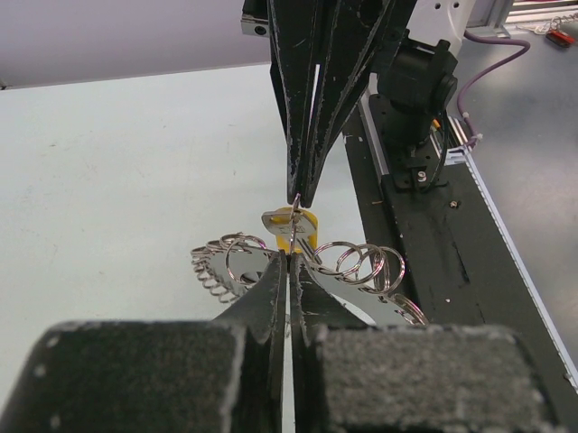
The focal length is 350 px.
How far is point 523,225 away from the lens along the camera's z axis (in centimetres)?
42.8

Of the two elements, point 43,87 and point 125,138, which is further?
point 43,87

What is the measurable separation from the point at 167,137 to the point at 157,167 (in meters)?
0.065

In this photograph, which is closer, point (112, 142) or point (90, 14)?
point (112, 142)

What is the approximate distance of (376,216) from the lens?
459 millimetres

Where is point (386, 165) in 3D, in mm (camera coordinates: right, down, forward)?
(132, -76, 495)

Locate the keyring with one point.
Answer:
(357, 266)

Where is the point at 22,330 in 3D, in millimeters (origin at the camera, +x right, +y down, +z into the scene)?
(-304, 125, 393)

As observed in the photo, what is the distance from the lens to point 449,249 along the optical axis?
1.355 feet

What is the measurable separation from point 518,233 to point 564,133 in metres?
0.212

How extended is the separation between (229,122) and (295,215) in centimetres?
45.1

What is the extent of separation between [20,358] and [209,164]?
0.323m

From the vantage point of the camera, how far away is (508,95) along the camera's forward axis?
0.570 meters

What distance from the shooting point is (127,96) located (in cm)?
63.0

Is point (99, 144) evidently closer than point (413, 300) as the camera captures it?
No

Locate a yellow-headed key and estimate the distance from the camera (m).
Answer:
[301,227], 0.169 m

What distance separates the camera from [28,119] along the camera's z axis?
608 mm

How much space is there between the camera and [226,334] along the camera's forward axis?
35 millimetres

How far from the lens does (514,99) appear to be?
563 mm
